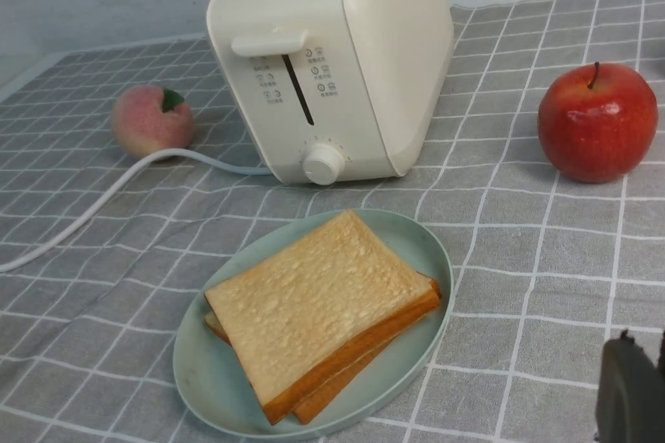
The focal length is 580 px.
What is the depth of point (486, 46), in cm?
63.1
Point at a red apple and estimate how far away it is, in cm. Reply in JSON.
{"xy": [599, 103], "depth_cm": 37.9}
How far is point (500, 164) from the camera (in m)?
0.46
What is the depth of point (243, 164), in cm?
57.0
